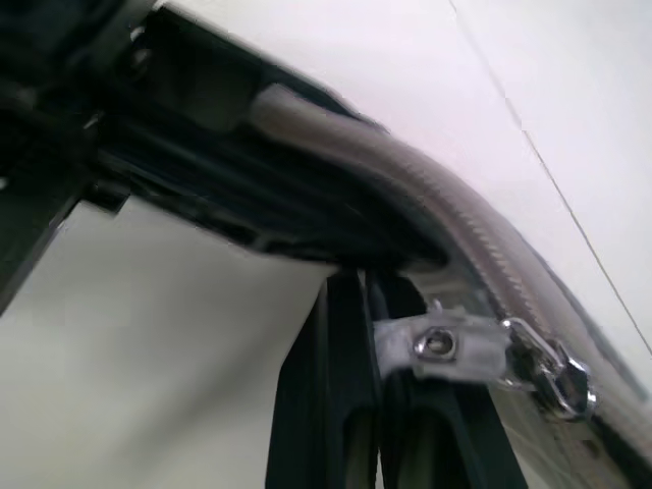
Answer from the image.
> Is it the spot at (40, 200) or the spot at (548, 178) that's closer to the camera?
The spot at (40, 200)
> So how far away from us is the spot at (408, 187) in this picture in cm?
7.2 centimeters
> Range to the spot at (405, 206) in cm?
7.4 centimeters
